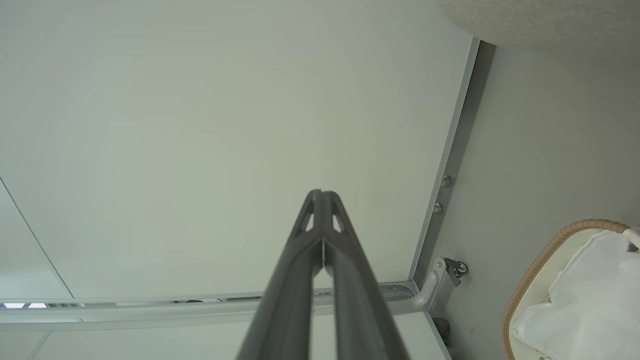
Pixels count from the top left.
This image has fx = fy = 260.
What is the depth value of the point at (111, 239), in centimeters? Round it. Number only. 73
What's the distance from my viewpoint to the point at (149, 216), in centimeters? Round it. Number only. 71
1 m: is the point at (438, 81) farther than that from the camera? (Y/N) N
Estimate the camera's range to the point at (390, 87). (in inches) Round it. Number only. 24
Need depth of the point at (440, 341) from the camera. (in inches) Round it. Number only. 29
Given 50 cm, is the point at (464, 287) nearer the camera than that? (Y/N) N
